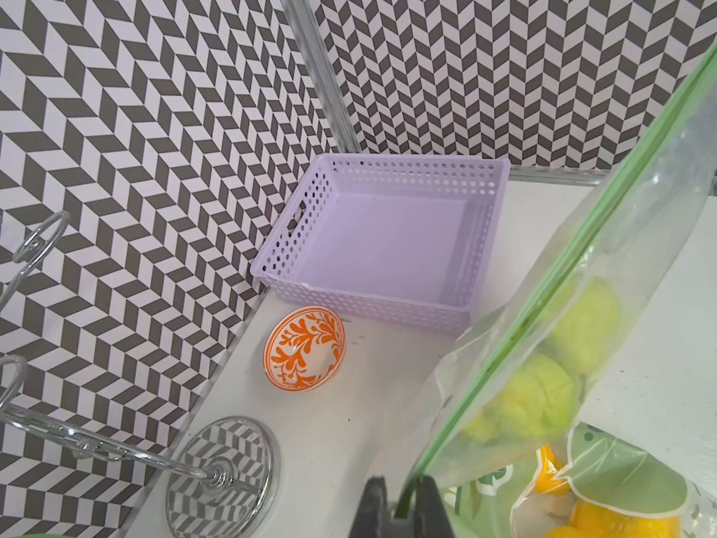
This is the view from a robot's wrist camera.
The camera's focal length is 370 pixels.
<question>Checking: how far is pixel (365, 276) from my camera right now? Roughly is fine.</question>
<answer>around 22 inches</answer>
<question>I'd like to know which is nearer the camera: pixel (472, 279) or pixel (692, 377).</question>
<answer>pixel (692, 377)</answer>
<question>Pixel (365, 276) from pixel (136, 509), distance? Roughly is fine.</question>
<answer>around 16 inches</answer>
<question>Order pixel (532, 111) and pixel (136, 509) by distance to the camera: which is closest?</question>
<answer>pixel (136, 509)</answer>
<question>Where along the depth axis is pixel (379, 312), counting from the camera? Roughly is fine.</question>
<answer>around 20 inches</answer>
